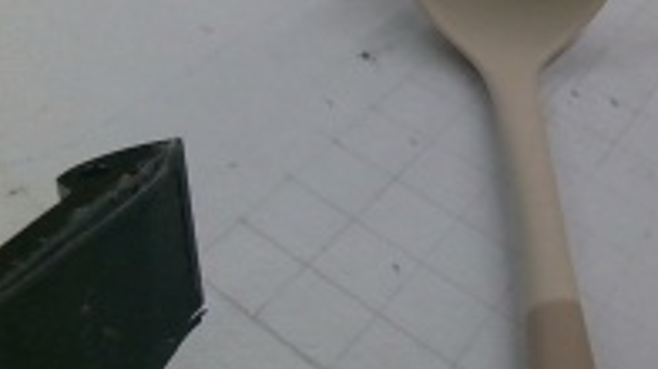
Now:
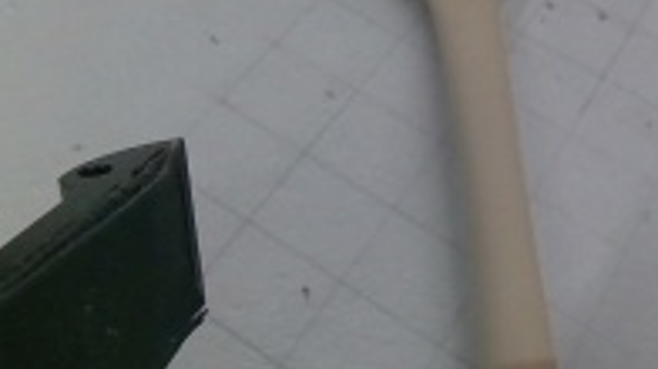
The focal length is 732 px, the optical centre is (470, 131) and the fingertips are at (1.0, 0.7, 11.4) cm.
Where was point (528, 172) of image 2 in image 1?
[559, 201]
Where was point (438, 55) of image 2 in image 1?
[493, 118]
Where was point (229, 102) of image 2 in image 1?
[341, 142]
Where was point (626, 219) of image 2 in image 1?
[633, 236]
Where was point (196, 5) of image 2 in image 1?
[317, 79]
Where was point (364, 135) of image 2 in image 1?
[438, 170]
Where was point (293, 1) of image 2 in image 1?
[386, 81]
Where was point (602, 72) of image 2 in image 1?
[614, 139]
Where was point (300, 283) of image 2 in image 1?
[391, 262]
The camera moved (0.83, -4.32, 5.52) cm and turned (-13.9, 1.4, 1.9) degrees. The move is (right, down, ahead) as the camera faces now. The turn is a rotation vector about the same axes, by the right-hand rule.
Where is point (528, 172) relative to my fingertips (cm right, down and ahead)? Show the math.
In image 1: (559, 201)
Lens distortion: small
Without the rotation = (559, 201) rotated by (13.9, -1.4, -1.9) degrees = (541, 20)
Parallax in y = 20 − 172 = -152 px
Pixels from centre = 20 − 131 = -111 px
Depth = (focal length × move down − pixels from centre × move ahead) / parallax = (732 × (-4.32) − (-111) × 5.52) / (-152) = (-3162.24 − (-612.72)) / (-152) = -2549.52 / (-152) = 16.8 cm
Right of the camera = (x − centre x) × depth / focal length = (528 − 470) × 16.8 / 732 = 1.3 cm
Down from the camera = (y − centre y) × depth / focal length = (172 − 131) × 16.8 / 732 = 0.9 cm
From the fingertips = (right, down, depth) − fingertips = (1.3, 0.9, 16.8) − (1.0, 0.7, 11.4) = (0.3, 0.2, 5.4) cm
Between the fingers? no
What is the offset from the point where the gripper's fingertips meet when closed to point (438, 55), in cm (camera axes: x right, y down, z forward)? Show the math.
In image 1: (493, 118)
Lens distortion: small
Without the rotation = (493, 118) rotated by (13.9, -1.4, -1.9) degrees = (472, -64)
Parallax in y = -64 − 55 = -119 px
Pixels from centre = -64 − 131 = -195 px
Depth = (focal length × move down − pixels from centre × move ahead) / parallax = (732 × (-4.32) − (-195) × 5.52) / (-119) = (-3162.24 − (-1076.4)) / (-119) = -2085.84 / (-119) = 17.5 cm
Right of the camera = (x − centre x) × depth / focal length = (438 − 470) × 17.5 / 732 = -0.8 cm
Down from the camera = (y − centre y) × depth / focal length = (55 − 131) × 17.5 / 732 = -1.8 cm
From the fingertips = (right, down, depth) − fingertips = (-0.8, -1.8, 17.5) − (1.0, 0.7, 11.4) = (-1.8, -2.5, 6.1) cm
Between the fingers? no
